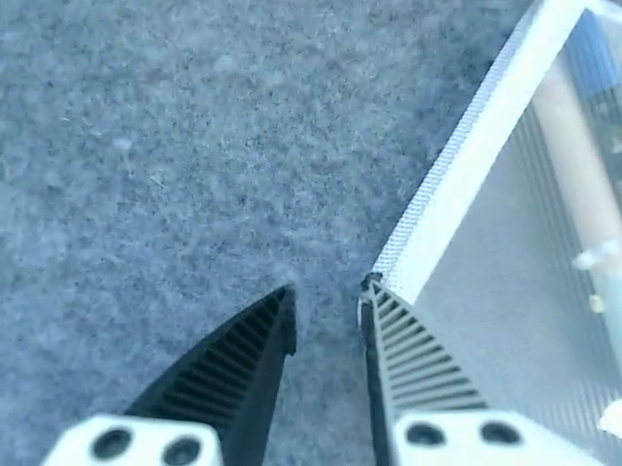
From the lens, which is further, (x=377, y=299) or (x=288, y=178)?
(x=288, y=178)

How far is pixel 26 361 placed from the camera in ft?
0.442

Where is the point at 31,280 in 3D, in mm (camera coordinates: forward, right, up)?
(137, -87, -14)

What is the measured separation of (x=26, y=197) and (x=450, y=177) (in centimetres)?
13.1

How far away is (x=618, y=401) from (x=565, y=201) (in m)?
0.062

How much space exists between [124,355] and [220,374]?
0.054 meters

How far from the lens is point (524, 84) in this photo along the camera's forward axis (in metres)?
0.131

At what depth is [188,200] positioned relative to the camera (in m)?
0.140

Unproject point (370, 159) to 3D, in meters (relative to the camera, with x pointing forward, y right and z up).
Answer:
(0.142, 0.020, 0.024)

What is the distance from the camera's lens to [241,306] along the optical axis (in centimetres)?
13.7

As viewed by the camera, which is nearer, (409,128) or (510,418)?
(510,418)

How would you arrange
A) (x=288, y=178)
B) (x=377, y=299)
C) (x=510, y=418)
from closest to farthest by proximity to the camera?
1. (x=510, y=418)
2. (x=377, y=299)
3. (x=288, y=178)

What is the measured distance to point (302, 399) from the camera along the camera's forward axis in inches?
5.30

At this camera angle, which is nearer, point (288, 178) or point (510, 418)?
point (510, 418)

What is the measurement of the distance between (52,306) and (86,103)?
65 millimetres

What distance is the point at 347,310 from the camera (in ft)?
0.450

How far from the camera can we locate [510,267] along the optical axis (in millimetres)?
133

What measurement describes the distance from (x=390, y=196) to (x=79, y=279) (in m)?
0.101

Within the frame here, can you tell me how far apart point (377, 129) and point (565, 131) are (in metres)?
0.057

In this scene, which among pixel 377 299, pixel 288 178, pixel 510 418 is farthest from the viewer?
pixel 288 178

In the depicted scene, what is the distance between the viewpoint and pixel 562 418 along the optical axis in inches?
5.11

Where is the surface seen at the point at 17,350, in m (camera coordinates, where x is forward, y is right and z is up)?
(0.135, -0.090, -0.036)

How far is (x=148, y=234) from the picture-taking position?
0.457 ft
